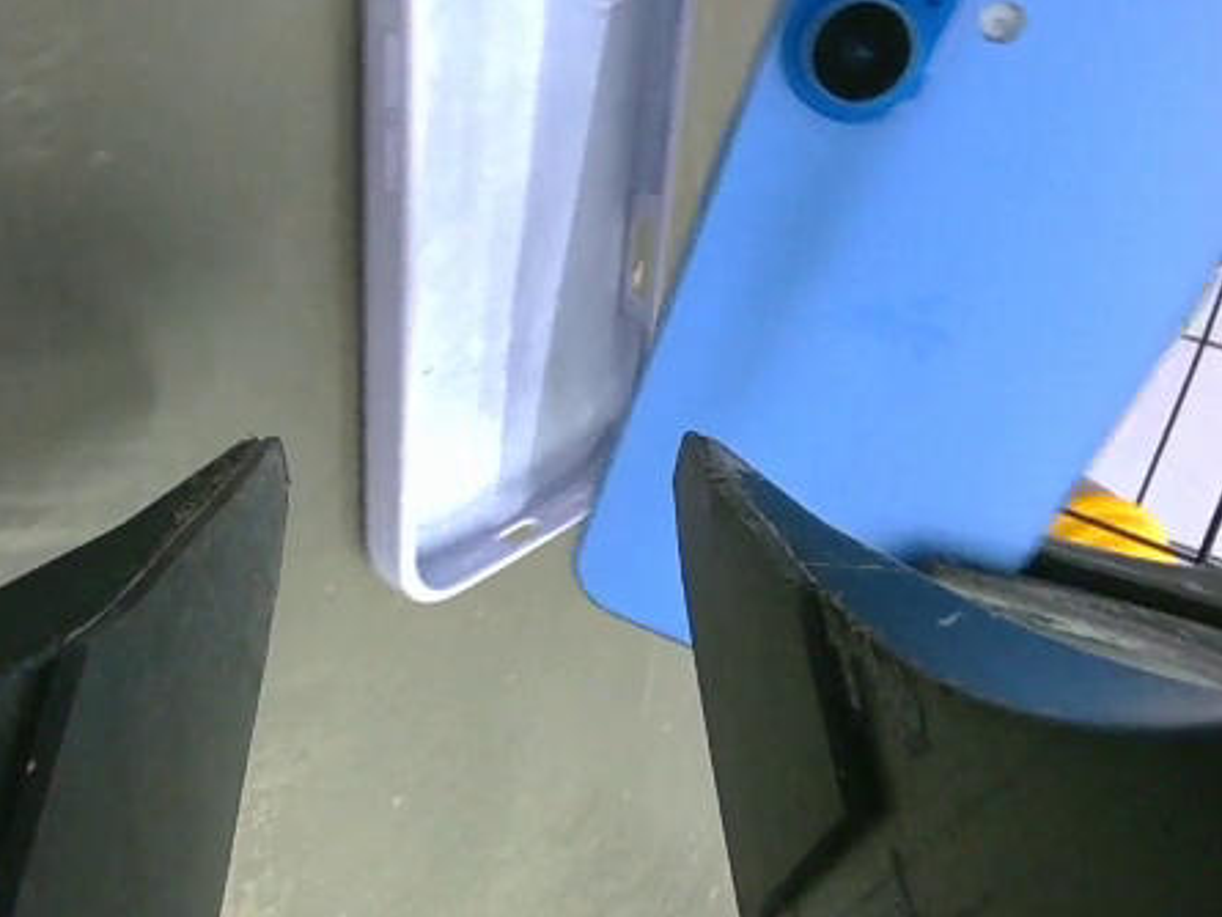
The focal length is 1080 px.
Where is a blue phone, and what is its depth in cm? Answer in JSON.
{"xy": [1039, 78], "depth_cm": 14.6}
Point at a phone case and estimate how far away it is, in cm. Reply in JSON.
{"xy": [520, 78], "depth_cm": 19.2}
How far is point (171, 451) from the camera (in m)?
0.162
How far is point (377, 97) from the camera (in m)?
0.168
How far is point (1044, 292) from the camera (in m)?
0.158
